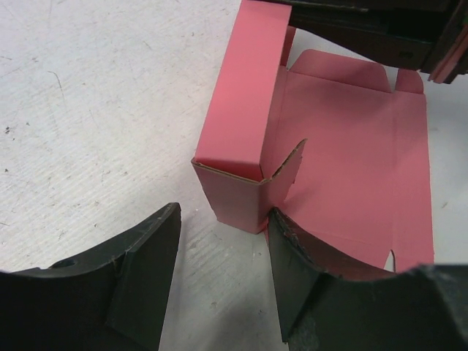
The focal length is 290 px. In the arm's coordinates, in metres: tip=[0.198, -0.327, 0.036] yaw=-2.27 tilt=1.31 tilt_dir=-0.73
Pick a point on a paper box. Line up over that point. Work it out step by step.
Paper box: at (314, 139)
Where the gripper would land: (222, 211)
Error right in the picture: about 0.061 m
Error up in the picture: about 0.059 m
Picture right, in the arm's axes = (cos(yaw), sin(yaw)) = (cos(-2.27), sin(-2.27)) = (-0.644, -0.765)
Picture up, in the arm's axes = (-sin(yaw), cos(yaw)) = (0.765, -0.644)
Move = error right * picture right + error up * picture up = 0.061 * (-0.644, -0.765) + 0.059 * (0.765, -0.644) = (0.006, -0.085) m
Target = tip + move = (0.198, -0.327) + (0.006, -0.085) = (0.204, -0.412) m
Distance to move = sqrt(0.006^2 + (-0.085)^2) = 0.085 m
Already lined up (within 0.02 m)? 0.085 >= 0.02, so no
